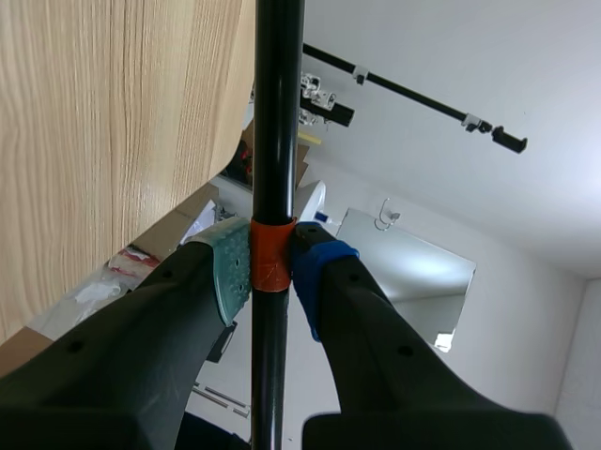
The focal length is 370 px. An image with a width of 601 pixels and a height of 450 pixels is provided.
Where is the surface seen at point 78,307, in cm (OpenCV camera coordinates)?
(-105.5, 39.1, 168.1)

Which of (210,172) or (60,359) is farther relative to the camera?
(210,172)

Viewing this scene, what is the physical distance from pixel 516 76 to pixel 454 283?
4.545 feet

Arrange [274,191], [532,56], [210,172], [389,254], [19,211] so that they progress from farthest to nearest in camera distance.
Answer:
1. [389,254]
2. [532,56]
3. [210,172]
4. [19,211]
5. [274,191]

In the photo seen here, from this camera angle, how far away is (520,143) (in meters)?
0.84

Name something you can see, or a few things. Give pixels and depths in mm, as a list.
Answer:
- rod (277, 112): 96 mm

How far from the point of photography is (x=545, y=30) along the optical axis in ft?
3.71

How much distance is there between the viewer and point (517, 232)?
87.16 inches

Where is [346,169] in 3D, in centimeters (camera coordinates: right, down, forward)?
(27.0, -35.8, 245.8)

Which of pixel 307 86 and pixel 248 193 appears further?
pixel 248 193

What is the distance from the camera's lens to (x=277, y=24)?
0.292 feet

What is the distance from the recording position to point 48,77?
0.588 ft

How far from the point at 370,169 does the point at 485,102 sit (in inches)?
36.32

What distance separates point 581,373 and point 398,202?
1.44 m

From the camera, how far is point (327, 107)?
160.6 cm

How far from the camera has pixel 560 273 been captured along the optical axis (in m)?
2.33

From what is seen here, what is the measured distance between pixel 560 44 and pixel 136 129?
1371 mm

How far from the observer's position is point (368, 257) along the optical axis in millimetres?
2387
